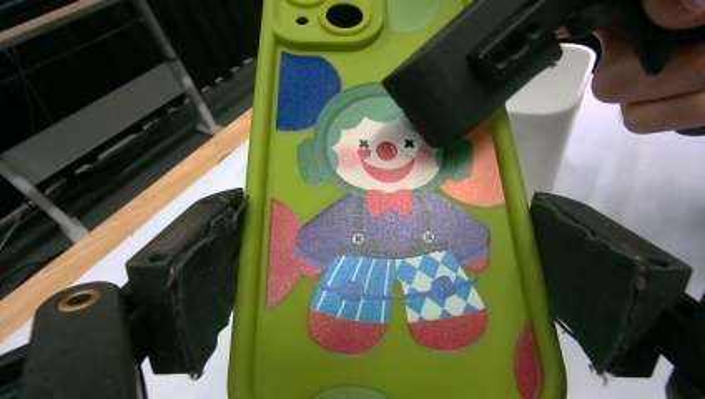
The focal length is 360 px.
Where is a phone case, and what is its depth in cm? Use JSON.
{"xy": [393, 303], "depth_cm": 7.7}
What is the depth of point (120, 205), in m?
1.584
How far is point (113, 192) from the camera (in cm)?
166.6
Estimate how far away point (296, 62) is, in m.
0.100
